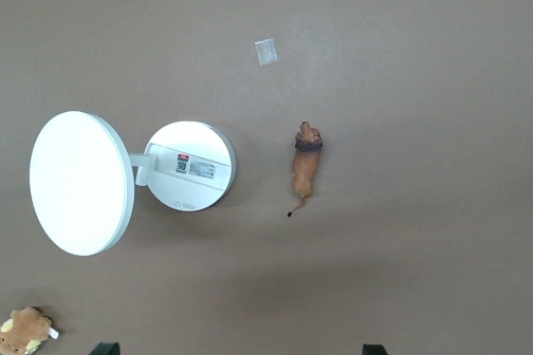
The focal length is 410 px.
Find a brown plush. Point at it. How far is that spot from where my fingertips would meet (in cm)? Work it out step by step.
Where the fingertips would meet: at (243, 353), depth: about 16.4 cm
Brown plush: at (22, 334), depth: about 58.2 cm
Forward = object depth - fingertip depth = 58.2 - 16.4 = 41.8 cm
Right of the fingertips: about -34.2 cm
Down from the fingertips: about 13.2 cm
Total distance = sqrt(forward^2 + right^2 + down^2) = sqrt(41.8^2 + (-34.2)^2 + 13.2^2) = 55.6 cm
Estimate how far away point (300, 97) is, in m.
0.535
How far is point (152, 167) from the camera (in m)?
0.524
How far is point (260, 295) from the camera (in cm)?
58.5
